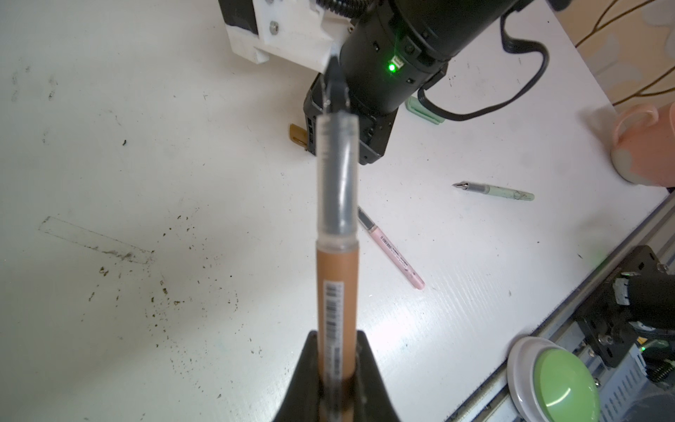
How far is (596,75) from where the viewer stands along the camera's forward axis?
48.6 centimetres

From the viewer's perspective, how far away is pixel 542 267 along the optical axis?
1.029 ft

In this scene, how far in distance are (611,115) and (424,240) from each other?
477mm

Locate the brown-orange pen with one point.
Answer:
[335, 226]

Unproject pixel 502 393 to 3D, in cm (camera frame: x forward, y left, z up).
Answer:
(26.0, -18.3, -18.9)

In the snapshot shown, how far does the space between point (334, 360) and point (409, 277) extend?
0.209 metres

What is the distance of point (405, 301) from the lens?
255 mm

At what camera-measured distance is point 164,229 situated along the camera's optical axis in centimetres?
21.4

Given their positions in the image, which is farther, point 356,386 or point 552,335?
point 552,335

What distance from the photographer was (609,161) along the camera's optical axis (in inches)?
15.80

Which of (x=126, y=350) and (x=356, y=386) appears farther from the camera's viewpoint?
(x=126, y=350)

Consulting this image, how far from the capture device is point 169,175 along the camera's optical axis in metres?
0.226

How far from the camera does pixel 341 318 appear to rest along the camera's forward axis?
0.065 m

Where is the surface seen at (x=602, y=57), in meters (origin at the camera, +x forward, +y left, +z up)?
(0.475, -0.535, 0.288)

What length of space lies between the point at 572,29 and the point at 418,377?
71.1 cm

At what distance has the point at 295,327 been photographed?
0.223 meters

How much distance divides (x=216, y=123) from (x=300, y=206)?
121 mm

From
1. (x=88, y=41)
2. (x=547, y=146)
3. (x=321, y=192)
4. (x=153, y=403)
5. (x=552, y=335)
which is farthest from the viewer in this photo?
(x=547, y=146)
